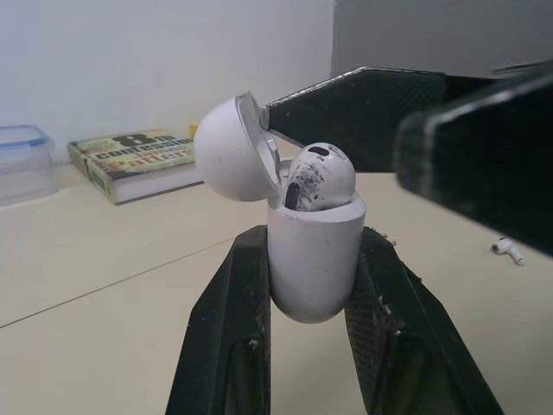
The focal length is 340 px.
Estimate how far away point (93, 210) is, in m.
0.386
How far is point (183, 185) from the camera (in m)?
0.454
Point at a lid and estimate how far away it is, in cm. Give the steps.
Position in the image: (235, 151)
Edges: (214, 109), (258, 199)
Size in the image = sqrt((258 - 214)^2 + (199 - 109)^2) = 100 px
Actual size: about 2.0 cm
Distance = focal length * actual size / size in the image = 340 * 2.0 / 100 = 6.8 cm
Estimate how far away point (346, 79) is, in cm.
8.4
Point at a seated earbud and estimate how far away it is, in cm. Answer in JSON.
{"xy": [502, 244], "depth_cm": 29.3}
